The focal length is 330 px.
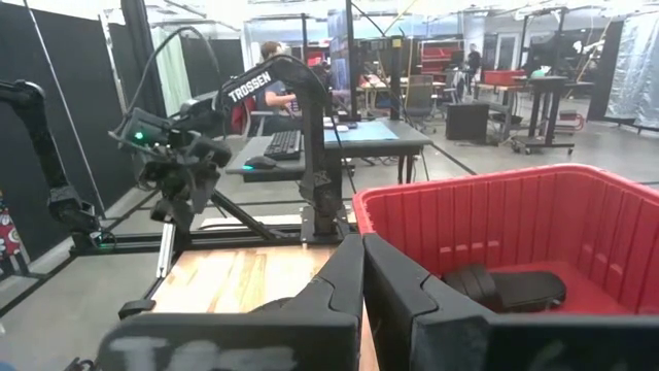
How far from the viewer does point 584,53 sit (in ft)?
15.491

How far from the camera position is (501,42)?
4837 mm

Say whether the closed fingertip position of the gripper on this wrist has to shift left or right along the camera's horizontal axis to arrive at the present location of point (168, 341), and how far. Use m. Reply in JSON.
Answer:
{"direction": "left", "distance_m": 0.028}

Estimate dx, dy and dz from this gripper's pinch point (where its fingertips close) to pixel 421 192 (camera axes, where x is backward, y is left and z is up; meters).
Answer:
(-0.499, -0.154, 0.011)

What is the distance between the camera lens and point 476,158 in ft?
12.666

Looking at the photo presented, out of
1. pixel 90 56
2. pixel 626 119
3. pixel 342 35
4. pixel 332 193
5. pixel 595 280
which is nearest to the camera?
pixel 595 280

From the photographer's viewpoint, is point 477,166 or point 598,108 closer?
point 477,166

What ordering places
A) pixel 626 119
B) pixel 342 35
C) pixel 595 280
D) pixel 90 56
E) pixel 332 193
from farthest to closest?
pixel 626 119
pixel 90 56
pixel 342 35
pixel 332 193
pixel 595 280

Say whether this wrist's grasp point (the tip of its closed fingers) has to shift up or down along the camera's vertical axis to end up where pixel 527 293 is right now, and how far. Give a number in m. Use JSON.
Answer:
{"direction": "down", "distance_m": 0.164}

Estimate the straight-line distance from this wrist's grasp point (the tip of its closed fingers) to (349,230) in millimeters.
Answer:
745

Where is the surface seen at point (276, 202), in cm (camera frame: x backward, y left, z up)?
(-315.5, 51.3, -13.7)

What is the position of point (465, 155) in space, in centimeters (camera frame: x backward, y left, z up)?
(-401.2, -161.6, 39.3)

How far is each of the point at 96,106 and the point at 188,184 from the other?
3.414 meters

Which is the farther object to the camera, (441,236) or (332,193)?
(332,193)

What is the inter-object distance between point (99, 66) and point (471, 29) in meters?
4.732

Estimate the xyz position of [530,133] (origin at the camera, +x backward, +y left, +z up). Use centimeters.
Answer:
(-439.7, -263.6, 71.9)

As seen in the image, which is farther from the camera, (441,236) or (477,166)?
(477,166)

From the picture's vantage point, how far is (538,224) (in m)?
0.640

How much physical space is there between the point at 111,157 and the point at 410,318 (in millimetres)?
3922

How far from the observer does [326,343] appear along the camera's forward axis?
3.6 cm

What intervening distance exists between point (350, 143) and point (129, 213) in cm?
265.3

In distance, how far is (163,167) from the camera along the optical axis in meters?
0.532

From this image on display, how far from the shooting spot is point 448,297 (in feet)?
0.213

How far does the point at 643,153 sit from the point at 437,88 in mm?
2623

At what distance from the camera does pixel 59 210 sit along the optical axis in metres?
0.775

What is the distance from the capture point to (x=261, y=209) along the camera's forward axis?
9.984ft

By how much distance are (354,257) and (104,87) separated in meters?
4.085
